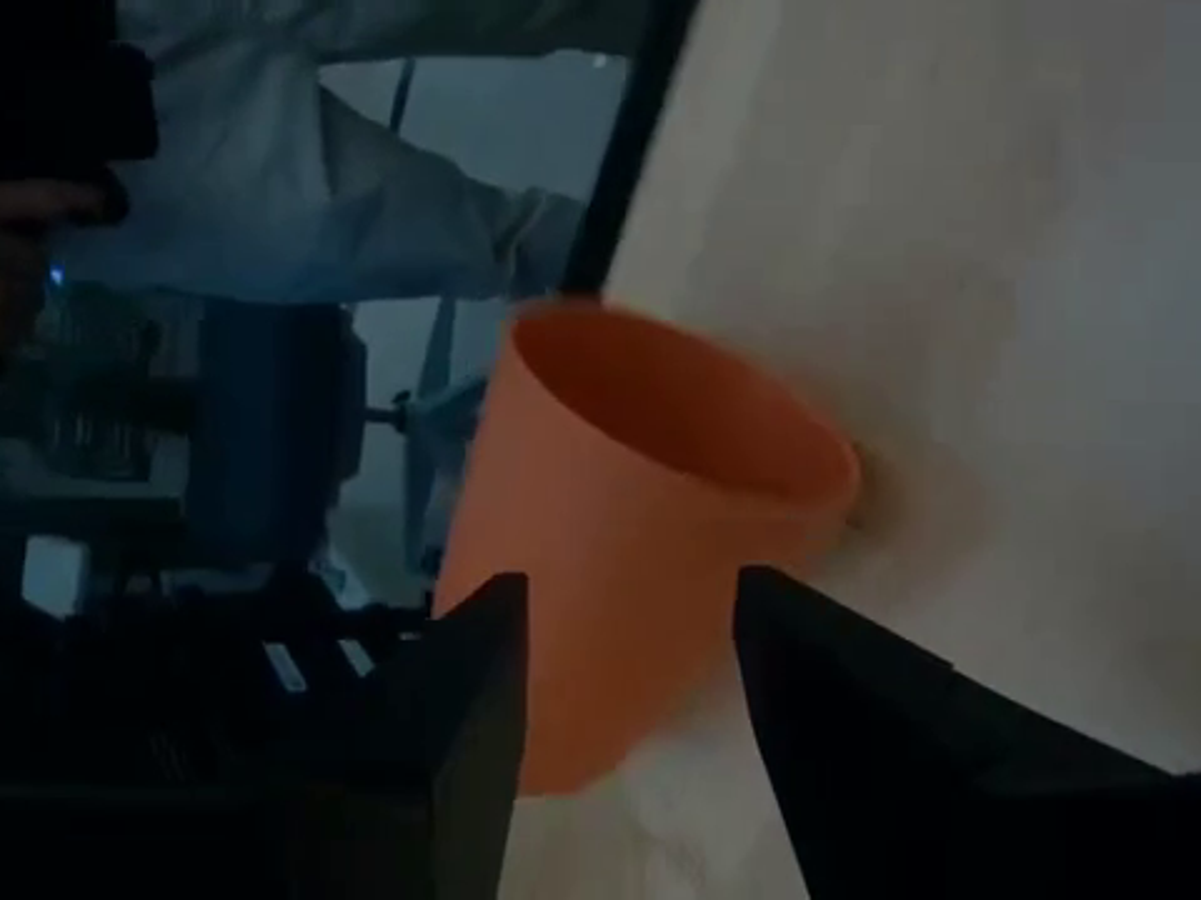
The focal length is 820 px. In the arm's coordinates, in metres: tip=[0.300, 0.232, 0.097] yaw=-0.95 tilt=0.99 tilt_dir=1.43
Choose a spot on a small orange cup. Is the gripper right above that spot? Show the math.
Small orange cup: pixel (621, 528)
Where the gripper would land: (948, 620)
Gap right in the image ≈ -0.039 m
Gap up in the image ≈ 0.018 m
Image right, in the arm's axes = (cos(yaw), sin(yaw)) = (cos(-0.95), sin(-0.95)) = (0.582, -0.813)
Image up, in the arm's axes = (-sin(yaw), cos(yaw)) = (0.813, 0.582)
Move = gap right × image right + gap up × image up = -0.039 × (0.582, -0.813) + 0.018 × (0.813, 0.582) = (-0.008, 0.042) m
Goal = tip + move = (0.300, 0.232) + (-0.008, 0.042) = (0.292, 0.274) m
Distance to move = √((-0.008)² + 0.042²) = 0.043 m
Lined up (within 0.02 m)? 0.043 ≥ 0.02, so no
